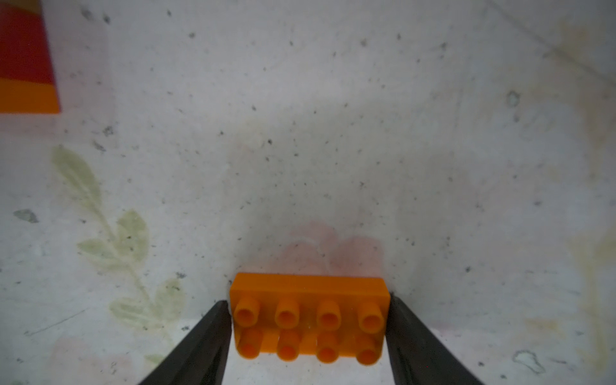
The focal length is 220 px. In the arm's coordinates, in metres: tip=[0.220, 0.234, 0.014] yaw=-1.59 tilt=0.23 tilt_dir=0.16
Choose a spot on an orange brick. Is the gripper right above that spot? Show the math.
Orange brick: pixel (310, 286)
Going straight down, the gripper lands at: (306, 311)
Error right in the picture ≈ 0.001 m
Error up in the picture ≈ 0.014 m
Picture right, in the arm's axes = (cos(yaw), sin(yaw)) = (cos(-1.59), sin(-1.59)) = (-0.019, -1.000)
Picture up, in the arm's axes = (-sin(yaw), cos(yaw)) = (1.000, -0.019)
Move = error right × picture right + error up × picture up = 0.001 × (-0.019, -1.000) + 0.014 × (1.000, -0.019) = (0.014, -0.001) m
Target = tip + move = (0.220, 0.234) + (0.014, -0.001) = (0.234, 0.233) m
Distance to move = √(0.014² + (-0.001)²) = 0.014 m
Lined up (within 0.02 m)? 0.014 < 0.02, so yes
